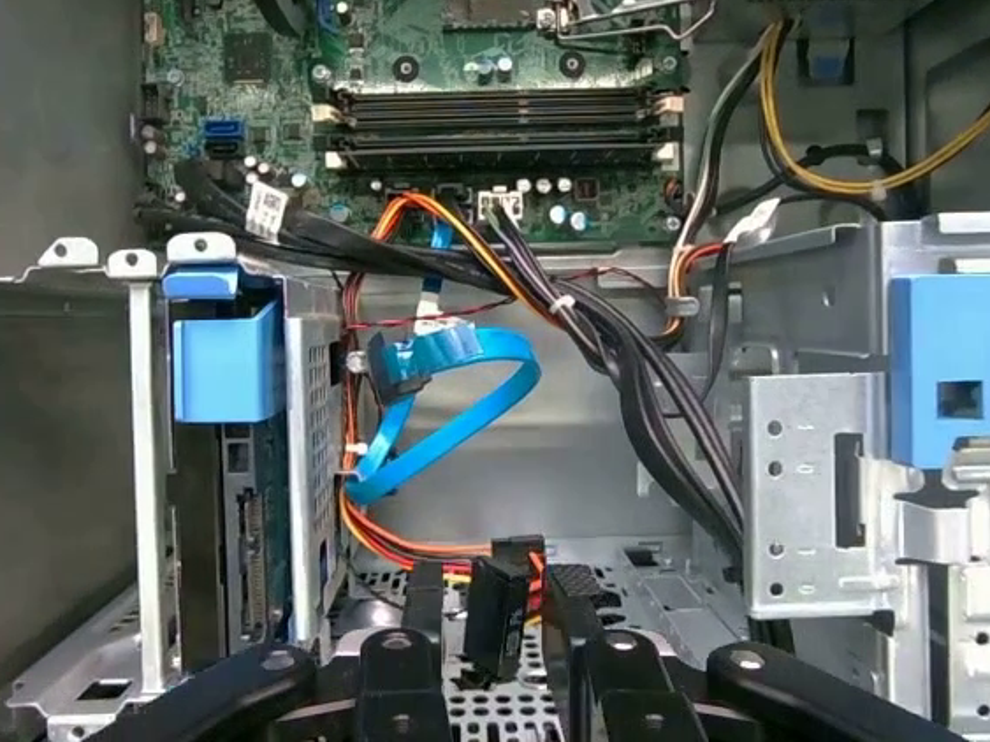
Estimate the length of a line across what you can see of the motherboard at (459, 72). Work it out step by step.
True size: about 24.5 cm
Opposite edges: (145, 72), (686, 72)
Apparent size = 686 - 145 = 541 px
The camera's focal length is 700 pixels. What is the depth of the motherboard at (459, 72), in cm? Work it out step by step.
Depth = focal length * true size / apparent size = 700 * 24.5 / 541 = 31.7 cm
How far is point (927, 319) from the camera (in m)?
0.162
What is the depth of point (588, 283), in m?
0.325
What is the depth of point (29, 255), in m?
0.221
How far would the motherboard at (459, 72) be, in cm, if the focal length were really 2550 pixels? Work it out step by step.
Depth = focal length * true size / apparent size = 2550 * 24.5 / 541 = 115.5 cm
